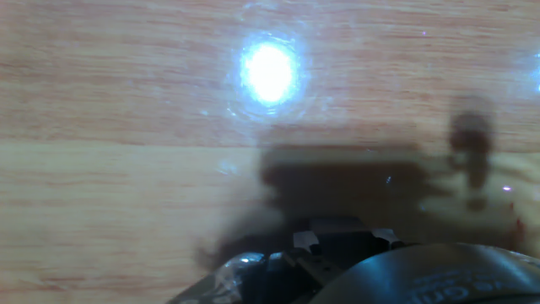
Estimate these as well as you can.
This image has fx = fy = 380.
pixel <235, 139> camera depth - 22.6 cm.
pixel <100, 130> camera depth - 22.5 cm.
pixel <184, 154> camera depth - 22.7 cm.
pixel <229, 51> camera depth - 22.1 cm.
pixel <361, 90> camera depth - 22.4 cm.
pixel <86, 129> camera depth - 22.5 cm.
